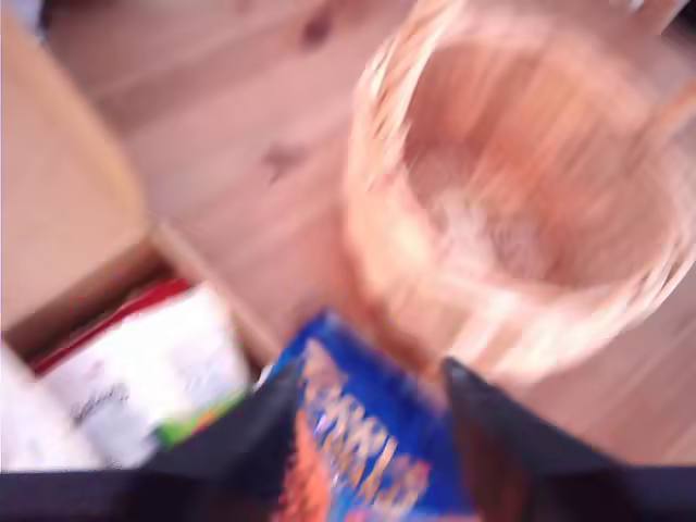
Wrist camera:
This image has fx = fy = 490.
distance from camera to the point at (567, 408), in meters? Maybe 0.339 m.
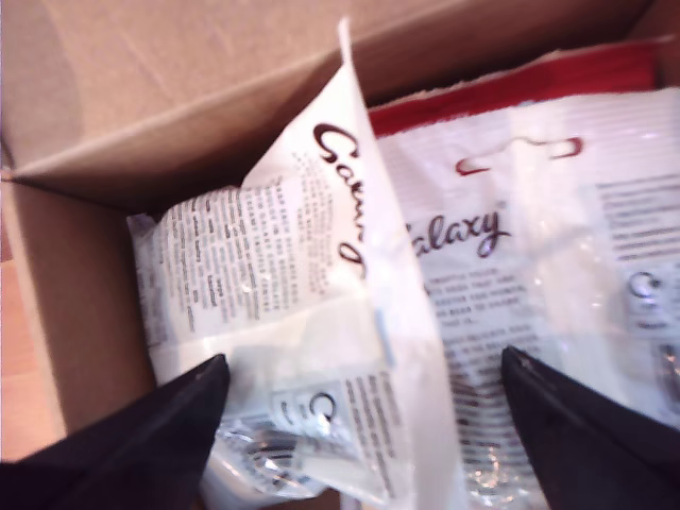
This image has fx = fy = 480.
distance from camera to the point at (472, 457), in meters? Maybe 0.130 m.
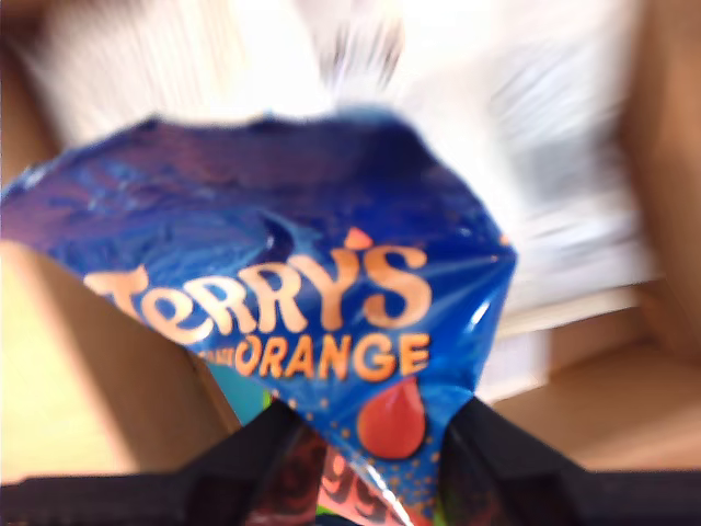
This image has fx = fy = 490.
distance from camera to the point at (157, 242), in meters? Maybe 0.089 m.
